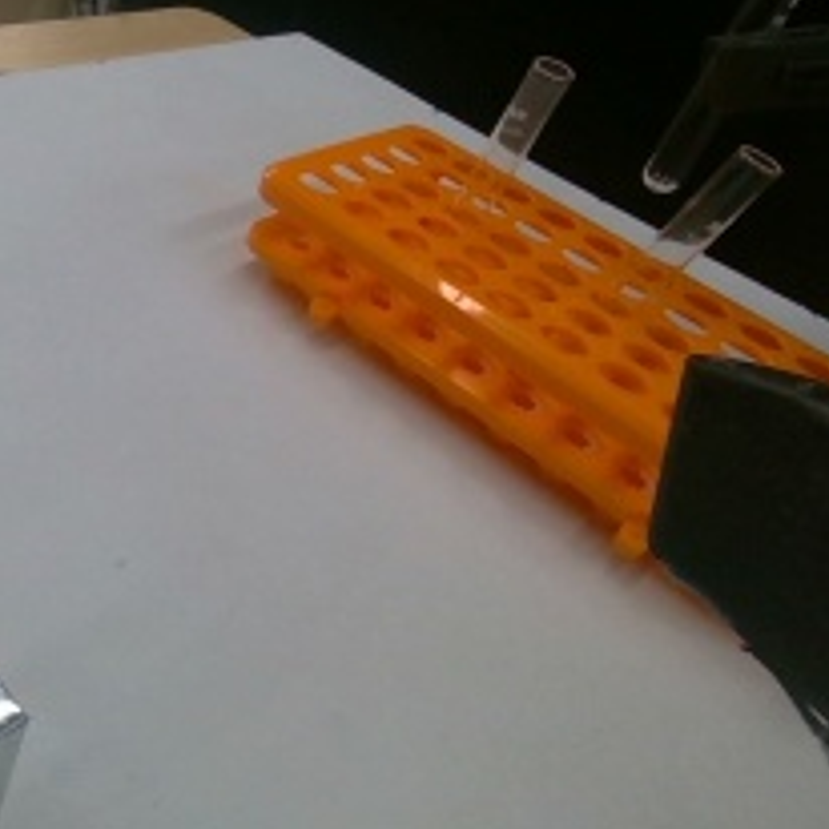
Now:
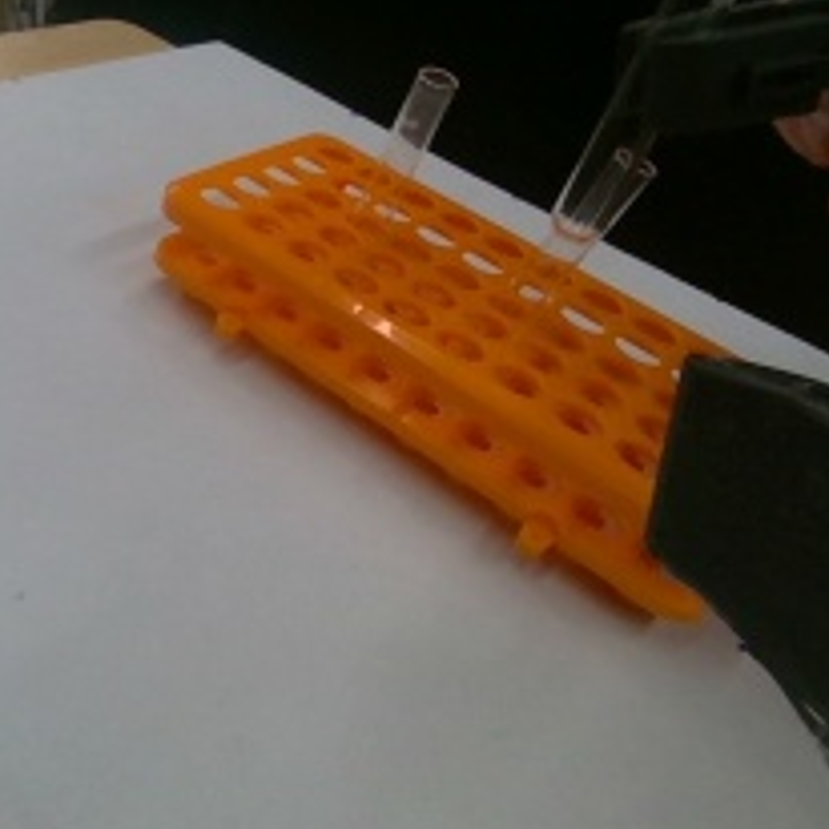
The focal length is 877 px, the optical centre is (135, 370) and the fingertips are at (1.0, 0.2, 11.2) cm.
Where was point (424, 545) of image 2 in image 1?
[517, 540]
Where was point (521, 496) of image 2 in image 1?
[620, 495]
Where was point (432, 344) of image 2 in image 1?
[535, 336]
